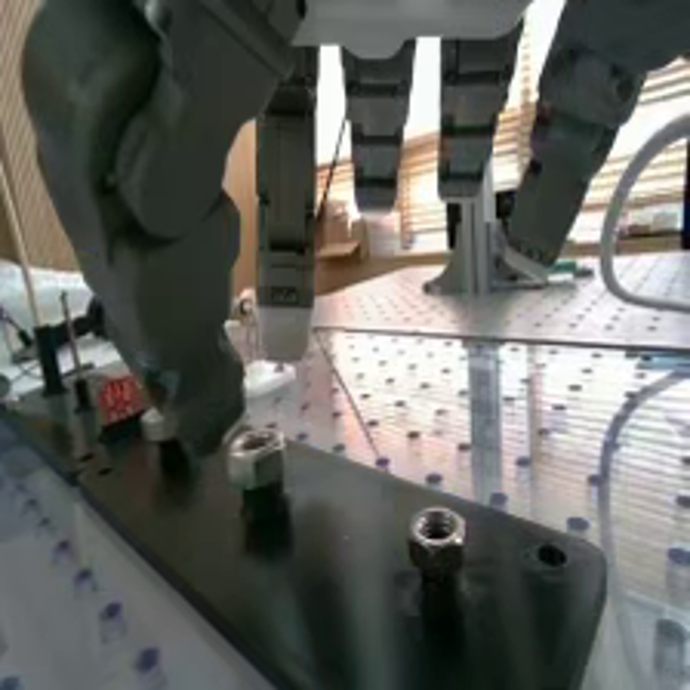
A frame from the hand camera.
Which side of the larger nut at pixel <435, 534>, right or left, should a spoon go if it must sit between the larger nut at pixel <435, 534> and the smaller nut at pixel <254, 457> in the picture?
left
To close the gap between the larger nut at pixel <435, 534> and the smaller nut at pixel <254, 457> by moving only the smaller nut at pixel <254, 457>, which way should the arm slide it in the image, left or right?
right
